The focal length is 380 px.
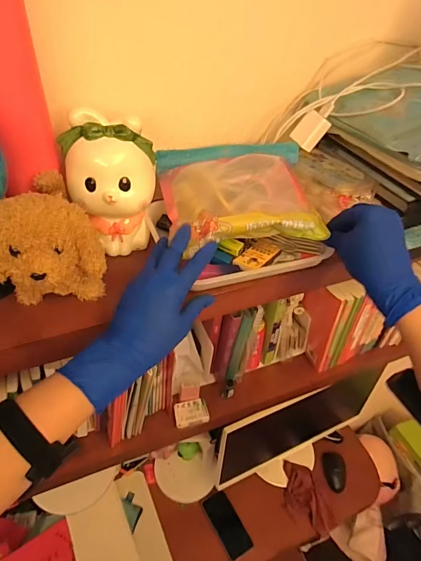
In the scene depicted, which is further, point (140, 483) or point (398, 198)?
point (140, 483)

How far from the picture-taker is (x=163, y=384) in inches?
25.96

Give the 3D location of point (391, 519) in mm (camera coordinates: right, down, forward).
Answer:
(608, 806, 1266)

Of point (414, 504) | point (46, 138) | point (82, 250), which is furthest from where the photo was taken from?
point (414, 504)

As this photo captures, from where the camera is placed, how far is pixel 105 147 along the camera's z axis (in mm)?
424

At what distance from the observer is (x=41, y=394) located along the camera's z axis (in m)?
0.322

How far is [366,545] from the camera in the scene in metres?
1.228

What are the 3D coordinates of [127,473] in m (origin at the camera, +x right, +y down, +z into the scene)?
(-0.238, 0.551, 1.055)

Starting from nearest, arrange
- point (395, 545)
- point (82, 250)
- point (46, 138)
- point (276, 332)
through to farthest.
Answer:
point (82, 250) < point (46, 138) < point (276, 332) < point (395, 545)

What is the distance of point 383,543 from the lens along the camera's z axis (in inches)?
49.03

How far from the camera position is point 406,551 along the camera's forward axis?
4.489ft

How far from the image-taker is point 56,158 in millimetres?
442

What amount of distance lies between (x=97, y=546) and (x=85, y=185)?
3.054 ft

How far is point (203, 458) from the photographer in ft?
3.486

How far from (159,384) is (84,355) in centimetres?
31.7

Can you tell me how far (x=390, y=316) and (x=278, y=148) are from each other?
29.0 cm

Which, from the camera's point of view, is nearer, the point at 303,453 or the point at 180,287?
the point at 180,287

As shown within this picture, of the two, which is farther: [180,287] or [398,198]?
[398,198]

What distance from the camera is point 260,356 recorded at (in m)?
0.764

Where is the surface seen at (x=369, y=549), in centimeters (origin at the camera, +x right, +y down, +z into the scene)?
(51.8, 87.9, 122.2)

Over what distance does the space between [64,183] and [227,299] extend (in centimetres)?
24.2

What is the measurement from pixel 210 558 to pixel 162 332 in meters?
0.881

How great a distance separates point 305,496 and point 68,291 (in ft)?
3.159
